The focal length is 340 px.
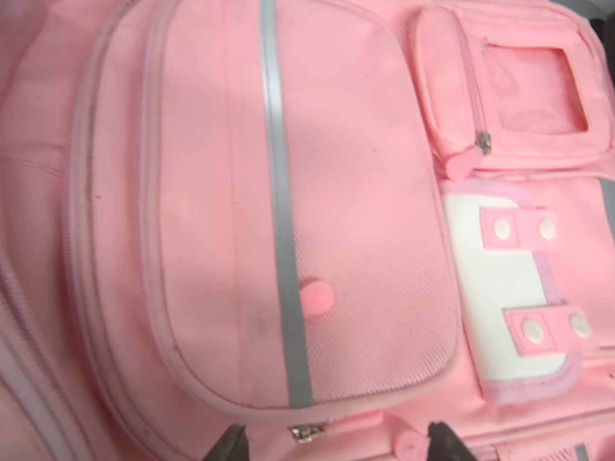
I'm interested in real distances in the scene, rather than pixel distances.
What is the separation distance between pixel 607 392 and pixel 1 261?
0.286 meters

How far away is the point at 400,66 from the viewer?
0.206m

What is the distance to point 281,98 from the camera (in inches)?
6.92

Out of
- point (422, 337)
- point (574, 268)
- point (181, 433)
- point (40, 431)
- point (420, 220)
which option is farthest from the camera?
point (574, 268)

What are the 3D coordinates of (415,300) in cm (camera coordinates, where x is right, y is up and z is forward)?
(5.3, -3.2, 15.8)

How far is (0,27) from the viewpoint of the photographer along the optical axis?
0.156 m

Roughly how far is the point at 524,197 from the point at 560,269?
4.7 cm

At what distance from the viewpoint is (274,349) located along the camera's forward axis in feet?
0.455

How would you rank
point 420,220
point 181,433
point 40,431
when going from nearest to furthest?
point 40,431 < point 181,433 < point 420,220

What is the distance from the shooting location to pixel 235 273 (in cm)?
14.4

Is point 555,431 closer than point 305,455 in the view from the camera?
No

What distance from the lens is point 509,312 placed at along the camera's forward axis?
17.2cm

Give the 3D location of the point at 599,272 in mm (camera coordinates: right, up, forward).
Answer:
(186, -25, 195)

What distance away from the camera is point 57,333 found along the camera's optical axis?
0.136 meters

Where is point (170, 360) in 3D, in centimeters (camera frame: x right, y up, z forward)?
(-5.1, -4.7, 13.0)

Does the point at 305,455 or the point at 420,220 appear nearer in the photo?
the point at 305,455

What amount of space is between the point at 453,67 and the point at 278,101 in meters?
0.121

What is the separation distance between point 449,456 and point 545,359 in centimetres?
13.4

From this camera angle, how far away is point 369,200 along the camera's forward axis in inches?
6.68

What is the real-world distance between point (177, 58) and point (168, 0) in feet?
0.112

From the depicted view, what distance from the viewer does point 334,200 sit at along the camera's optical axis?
0.164m

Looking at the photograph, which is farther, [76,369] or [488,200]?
[488,200]

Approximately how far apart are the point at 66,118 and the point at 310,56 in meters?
0.121
